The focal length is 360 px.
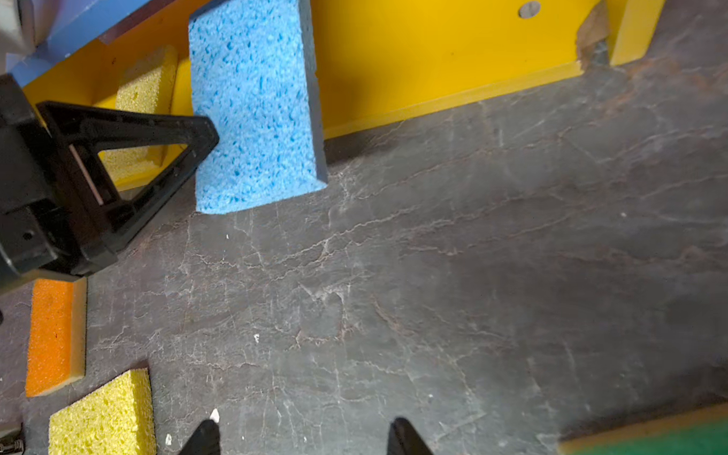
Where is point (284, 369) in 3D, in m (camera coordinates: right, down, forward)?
(-0.051, 0.084, 0.221)

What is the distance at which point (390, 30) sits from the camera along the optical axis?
245 mm

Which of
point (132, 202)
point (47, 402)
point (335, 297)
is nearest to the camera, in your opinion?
point (132, 202)

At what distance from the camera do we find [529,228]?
0.639 feet

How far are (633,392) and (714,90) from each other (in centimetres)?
12.3

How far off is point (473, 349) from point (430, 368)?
0.076 ft

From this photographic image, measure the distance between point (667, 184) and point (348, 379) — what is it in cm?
16.9

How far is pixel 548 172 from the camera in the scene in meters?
0.20

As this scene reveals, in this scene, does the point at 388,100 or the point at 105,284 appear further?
the point at 105,284

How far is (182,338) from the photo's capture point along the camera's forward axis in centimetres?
26.0

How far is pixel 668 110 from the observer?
0.19 meters

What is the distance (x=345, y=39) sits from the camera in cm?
25.7

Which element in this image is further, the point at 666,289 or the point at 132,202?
the point at 666,289

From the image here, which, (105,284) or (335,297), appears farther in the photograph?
(105,284)

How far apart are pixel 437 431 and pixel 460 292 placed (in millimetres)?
65

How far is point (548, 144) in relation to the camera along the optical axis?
20.3 cm

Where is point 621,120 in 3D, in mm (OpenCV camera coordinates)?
(116, -46, 194)

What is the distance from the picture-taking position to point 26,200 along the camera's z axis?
0.344 feet

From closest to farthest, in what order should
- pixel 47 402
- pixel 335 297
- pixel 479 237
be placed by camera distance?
pixel 479 237 → pixel 335 297 → pixel 47 402

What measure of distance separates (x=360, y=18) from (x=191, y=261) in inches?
8.41

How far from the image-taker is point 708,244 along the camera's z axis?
0.557 ft

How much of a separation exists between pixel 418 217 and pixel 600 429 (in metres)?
0.12

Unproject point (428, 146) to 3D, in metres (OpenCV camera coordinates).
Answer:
(0.036, -0.045, 0.227)
